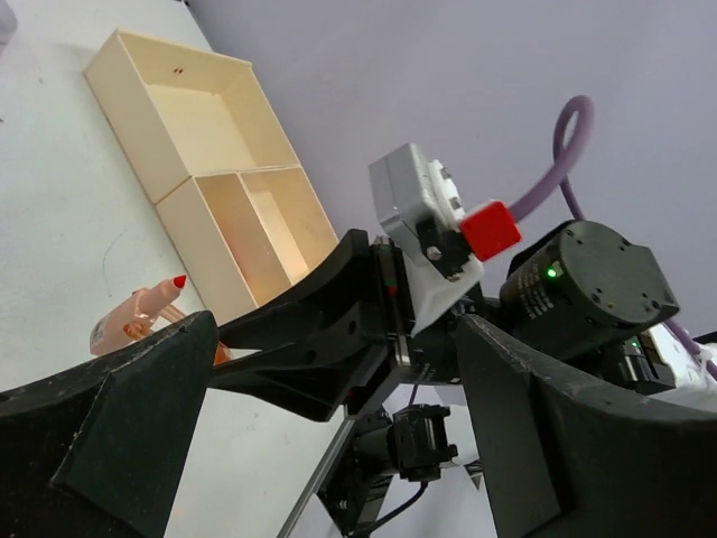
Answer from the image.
Q: Find the distance between point (x=473, y=480) and the camera.
a) 33.3 cm
b) 54.1 cm
c) 88.0 cm
A: c
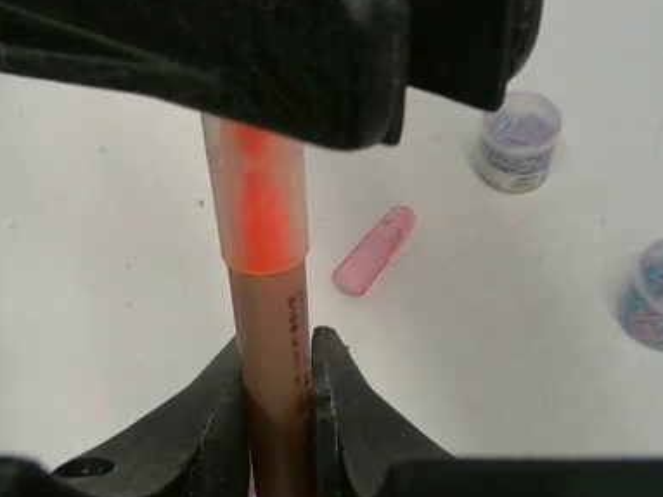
Q: Find the distance between point (x=189, y=64) and the camera.
a) 3.9 cm
b) 7.3 cm
A: b
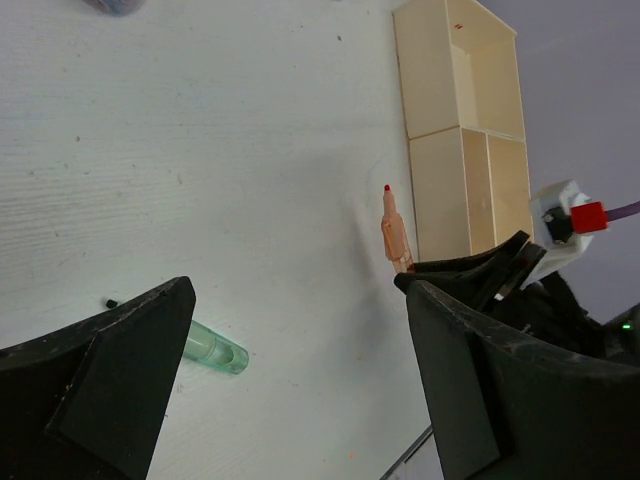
Q: Find the distance between point (x=63, y=119) and the camera.
a) 16.7 cm
b) 11.8 cm
c) 33.9 cm
d) 23.8 cm
A: d
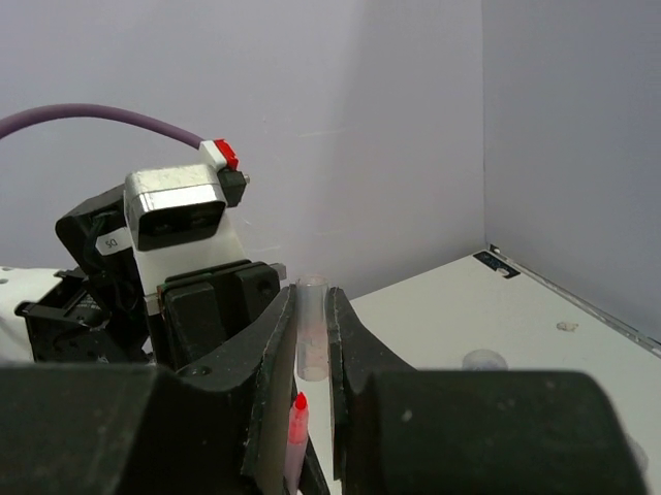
Q: Find the distance between point (x=574, y=163) and the camera.
a) 63.6 cm
b) 43.9 cm
c) 92.1 cm
A: a
